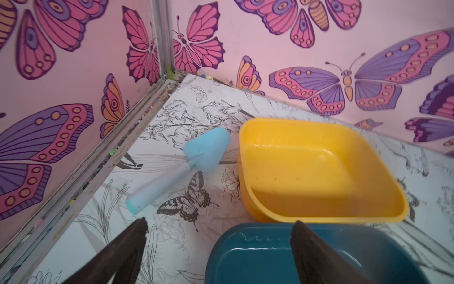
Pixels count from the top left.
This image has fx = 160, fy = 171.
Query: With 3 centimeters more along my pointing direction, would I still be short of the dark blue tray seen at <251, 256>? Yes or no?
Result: yes
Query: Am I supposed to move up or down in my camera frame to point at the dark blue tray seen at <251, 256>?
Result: Down, toward the dark blue tray seen at <251, 256>.
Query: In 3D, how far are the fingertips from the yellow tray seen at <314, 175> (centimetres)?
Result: 27.3 centimeters, roughly.
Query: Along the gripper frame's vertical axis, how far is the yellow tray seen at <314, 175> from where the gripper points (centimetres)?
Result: Move the gripper 10.4 centimeters down.
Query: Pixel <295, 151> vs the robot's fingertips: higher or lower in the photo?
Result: Pixel <295, 151> is higher in the photo.
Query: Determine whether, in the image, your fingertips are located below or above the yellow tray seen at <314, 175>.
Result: In the image, the fingertips are below the yellow tray seen at <314, 175>.
